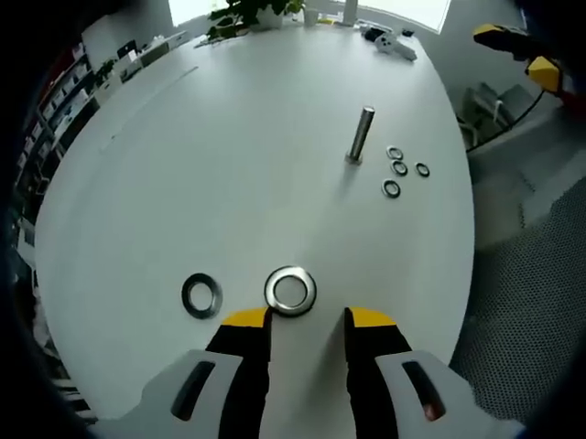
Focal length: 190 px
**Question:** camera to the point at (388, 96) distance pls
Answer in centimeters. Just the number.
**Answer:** 24.2

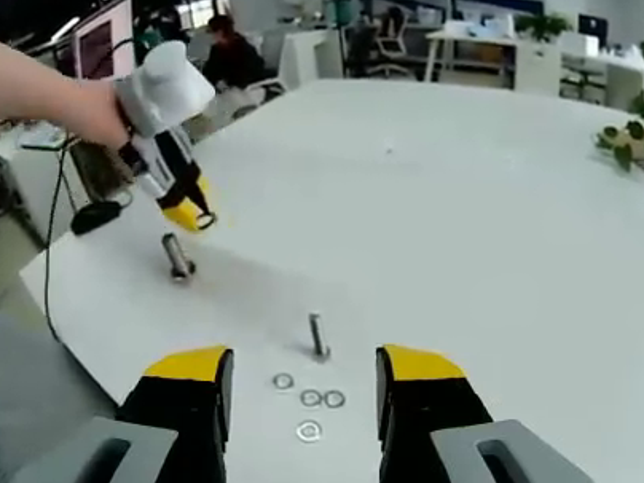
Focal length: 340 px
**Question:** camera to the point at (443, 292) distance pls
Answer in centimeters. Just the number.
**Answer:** 35.2

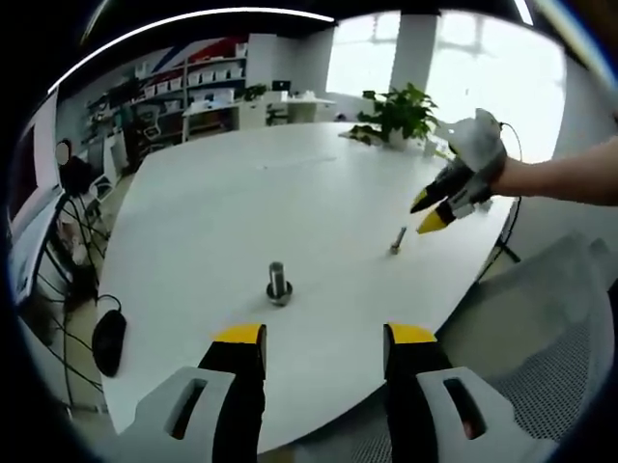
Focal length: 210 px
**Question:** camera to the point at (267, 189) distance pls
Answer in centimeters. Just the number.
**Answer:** 49.5

